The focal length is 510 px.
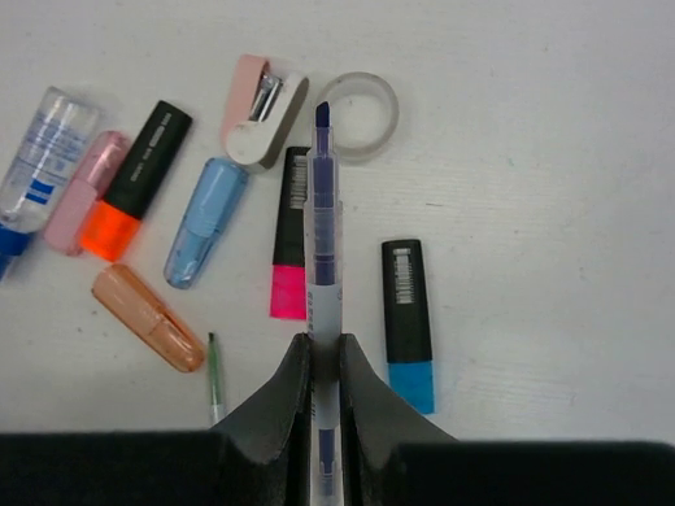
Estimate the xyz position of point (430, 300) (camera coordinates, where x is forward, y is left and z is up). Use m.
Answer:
(0.315, -0.057, -0.029)

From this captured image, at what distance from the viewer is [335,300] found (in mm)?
136

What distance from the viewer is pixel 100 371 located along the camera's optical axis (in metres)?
0.330

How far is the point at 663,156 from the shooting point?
306 mm

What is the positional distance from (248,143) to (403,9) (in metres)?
0.128

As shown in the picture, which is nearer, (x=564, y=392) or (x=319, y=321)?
(x=319, y=321)

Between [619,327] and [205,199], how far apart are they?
0.263 meters

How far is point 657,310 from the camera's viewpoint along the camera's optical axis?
1.000 ft

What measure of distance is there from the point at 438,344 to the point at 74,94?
285mm

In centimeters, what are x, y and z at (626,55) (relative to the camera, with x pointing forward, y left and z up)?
(30.9, -17.3, 11.8)

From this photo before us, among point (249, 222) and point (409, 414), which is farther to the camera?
point (249, 222)

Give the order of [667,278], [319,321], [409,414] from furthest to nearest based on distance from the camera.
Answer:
1. [667,278]
2. [319,321]
3. [409,414]

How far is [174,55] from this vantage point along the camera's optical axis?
330 millimetres

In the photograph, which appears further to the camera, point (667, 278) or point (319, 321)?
point (667, 278)

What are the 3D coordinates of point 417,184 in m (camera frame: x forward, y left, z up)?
(0.317, -0.049, 0.042)

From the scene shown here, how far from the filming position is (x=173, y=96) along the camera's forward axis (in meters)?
0.330

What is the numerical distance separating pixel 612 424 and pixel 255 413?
0.963 feet

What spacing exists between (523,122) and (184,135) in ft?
0.693

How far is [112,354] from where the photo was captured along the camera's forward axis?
1.082 ft

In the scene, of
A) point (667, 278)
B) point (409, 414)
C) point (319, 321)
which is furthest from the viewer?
point (667, 278)

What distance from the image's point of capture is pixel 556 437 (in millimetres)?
34

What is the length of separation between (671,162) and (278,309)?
9.88 inches

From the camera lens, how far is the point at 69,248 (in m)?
0.321
